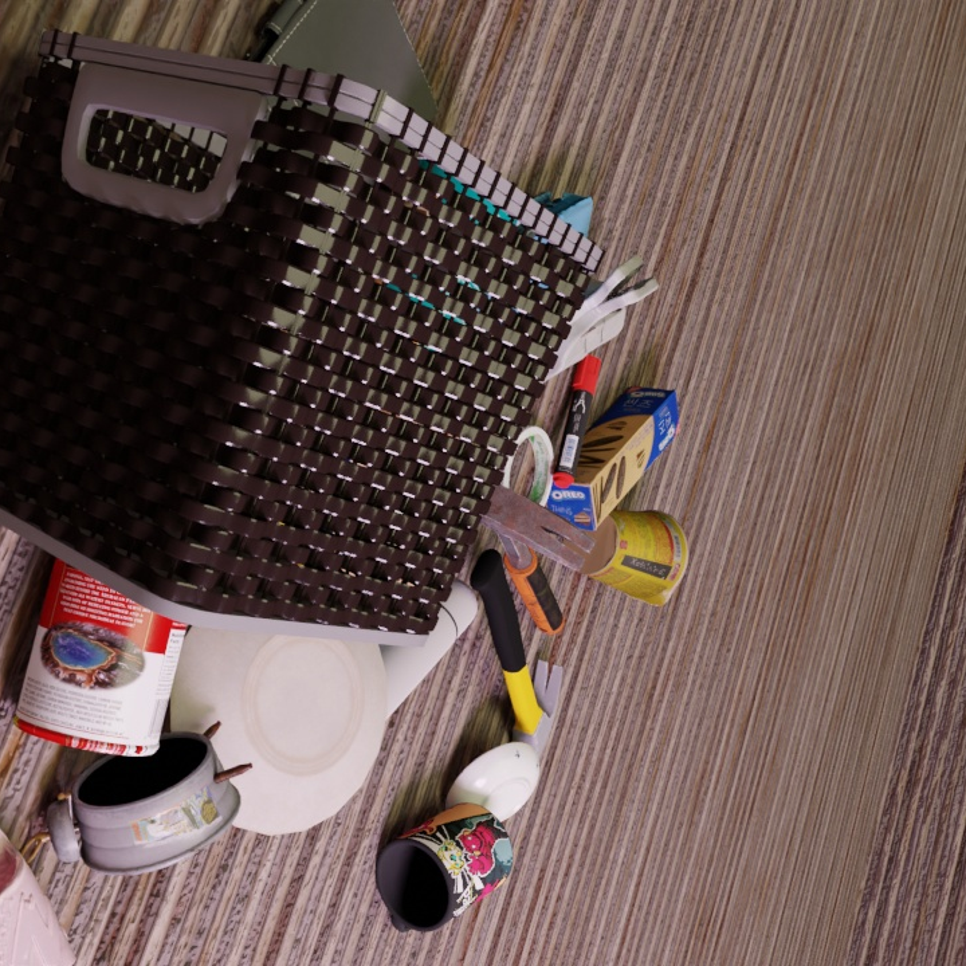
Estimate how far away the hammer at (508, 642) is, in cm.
113.8
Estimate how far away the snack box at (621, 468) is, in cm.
127.8
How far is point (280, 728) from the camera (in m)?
0.868
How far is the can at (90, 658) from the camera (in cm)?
73.4
